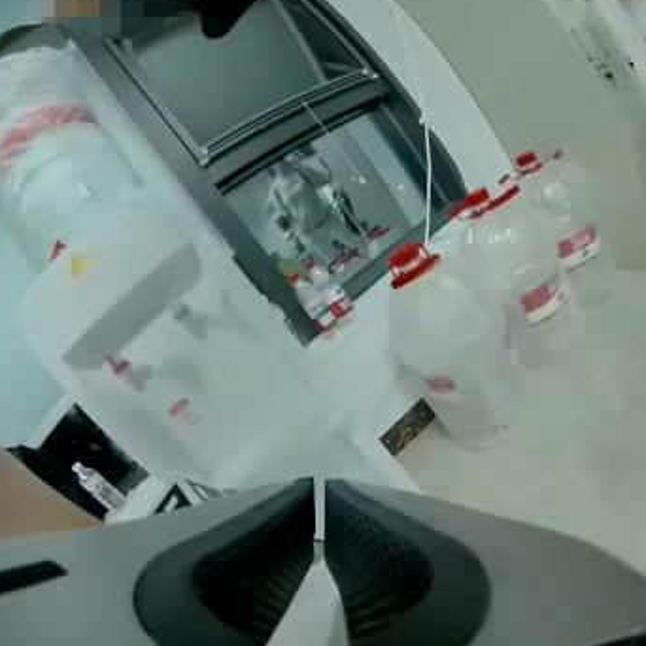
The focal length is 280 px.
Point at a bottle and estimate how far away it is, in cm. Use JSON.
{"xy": [446, 329], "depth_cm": 57.2}
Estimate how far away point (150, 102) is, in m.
0.800
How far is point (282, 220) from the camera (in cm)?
120.5
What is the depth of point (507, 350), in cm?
60.4
